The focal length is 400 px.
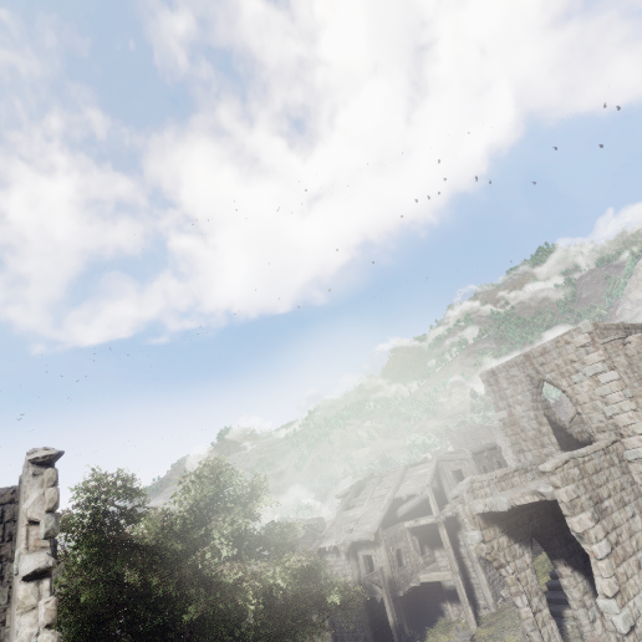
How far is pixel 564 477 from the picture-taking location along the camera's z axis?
1295cm

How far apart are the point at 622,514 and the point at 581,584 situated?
4.06m

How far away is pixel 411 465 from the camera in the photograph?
2750 cm

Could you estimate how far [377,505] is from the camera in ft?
82.1

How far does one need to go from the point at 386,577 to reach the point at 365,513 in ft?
12.7

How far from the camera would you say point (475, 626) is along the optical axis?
20669 millimetres

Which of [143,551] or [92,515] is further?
[92,515]

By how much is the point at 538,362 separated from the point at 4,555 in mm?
19646

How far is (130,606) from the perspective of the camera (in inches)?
438

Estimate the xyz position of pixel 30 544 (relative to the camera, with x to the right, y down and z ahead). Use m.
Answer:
(-4.84, 3.73, 6.93)

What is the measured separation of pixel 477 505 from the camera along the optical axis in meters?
14.4

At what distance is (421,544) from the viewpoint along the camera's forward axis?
2501cm

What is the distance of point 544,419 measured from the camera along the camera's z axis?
1800 centimetres

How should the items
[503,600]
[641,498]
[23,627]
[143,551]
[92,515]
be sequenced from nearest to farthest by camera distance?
[23,627], [143,551], [92,515], [641,498], [503,600]

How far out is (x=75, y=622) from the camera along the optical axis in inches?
409

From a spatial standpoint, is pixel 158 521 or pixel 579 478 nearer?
pixel 158 521

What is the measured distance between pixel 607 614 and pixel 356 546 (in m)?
14.6

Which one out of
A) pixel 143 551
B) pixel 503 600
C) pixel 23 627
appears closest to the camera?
pixel 23 627

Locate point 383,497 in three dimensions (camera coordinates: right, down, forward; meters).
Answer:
(4.06, 11.16, 25.40)

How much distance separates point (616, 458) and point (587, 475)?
7.99ft

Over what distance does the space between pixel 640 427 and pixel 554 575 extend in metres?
9.83

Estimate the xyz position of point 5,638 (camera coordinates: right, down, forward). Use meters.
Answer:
(-6.75, 6.83, 8.96)
